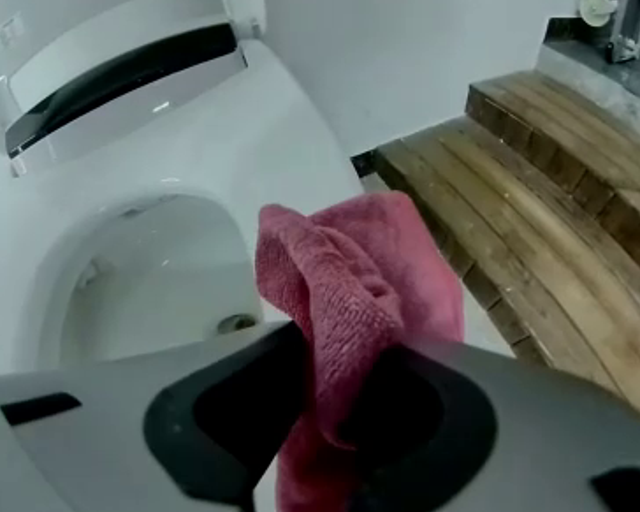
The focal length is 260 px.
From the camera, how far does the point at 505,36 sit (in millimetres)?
506

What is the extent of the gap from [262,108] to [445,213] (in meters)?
0.489

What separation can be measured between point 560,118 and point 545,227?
0.337 metres

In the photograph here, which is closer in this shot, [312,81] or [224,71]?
[224,71]

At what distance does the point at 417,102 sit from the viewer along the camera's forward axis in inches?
24.51

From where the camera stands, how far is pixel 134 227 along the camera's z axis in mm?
308

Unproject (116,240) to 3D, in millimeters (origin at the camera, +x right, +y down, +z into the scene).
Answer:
(-272, -9, 309)

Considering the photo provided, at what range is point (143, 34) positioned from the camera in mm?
205

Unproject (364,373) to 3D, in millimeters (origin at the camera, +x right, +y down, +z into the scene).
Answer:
(15, 40, 88)

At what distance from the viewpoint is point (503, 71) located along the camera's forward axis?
0.616 m

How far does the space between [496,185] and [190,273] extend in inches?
26.99

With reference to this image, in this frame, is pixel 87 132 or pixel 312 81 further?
pixel 312 81

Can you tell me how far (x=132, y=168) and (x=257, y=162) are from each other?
13.5 centimetres

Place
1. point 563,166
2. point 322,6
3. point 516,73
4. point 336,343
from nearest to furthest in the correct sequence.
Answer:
point 336,343
point 322,6
point 563,166
point 516,73

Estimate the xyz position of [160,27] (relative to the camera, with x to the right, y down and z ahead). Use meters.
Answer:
(-0.196, -0.260, 0.210)

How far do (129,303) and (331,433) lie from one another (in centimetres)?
38.1

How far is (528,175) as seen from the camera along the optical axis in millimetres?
562

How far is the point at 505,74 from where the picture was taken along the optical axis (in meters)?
0.630

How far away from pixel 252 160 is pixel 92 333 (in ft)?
1.198

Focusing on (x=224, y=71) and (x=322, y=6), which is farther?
(x=322, y=6)

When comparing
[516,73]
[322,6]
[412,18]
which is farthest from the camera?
[516,73]

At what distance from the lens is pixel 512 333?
462mm

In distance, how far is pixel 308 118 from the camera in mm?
189
